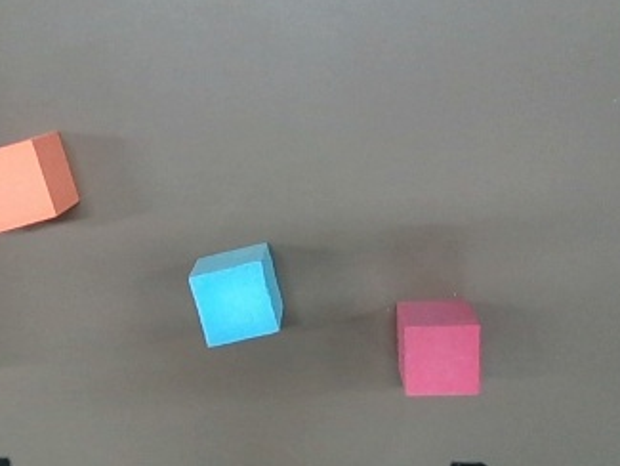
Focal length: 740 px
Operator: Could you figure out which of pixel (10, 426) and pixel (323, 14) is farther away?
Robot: Pixel (10, 426) is more distant.
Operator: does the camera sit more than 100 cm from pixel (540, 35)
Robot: No.
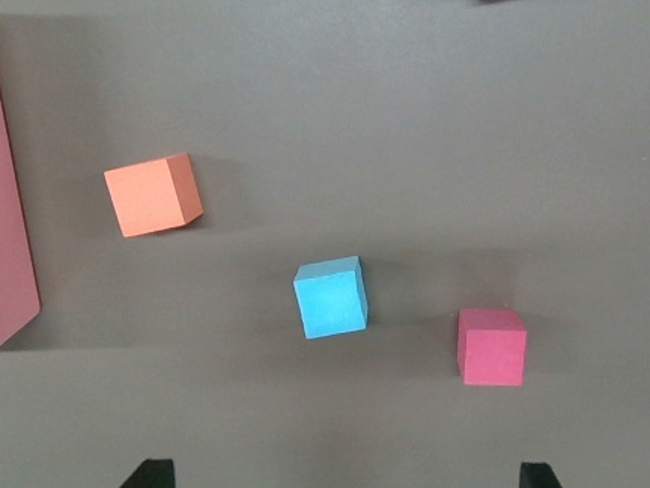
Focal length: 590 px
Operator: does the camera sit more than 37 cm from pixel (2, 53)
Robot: Yes.
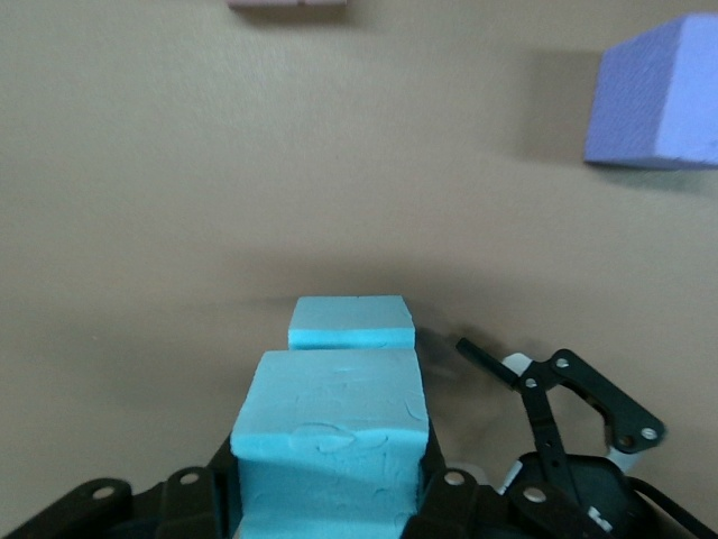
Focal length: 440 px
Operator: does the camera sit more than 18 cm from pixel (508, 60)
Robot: Yes.
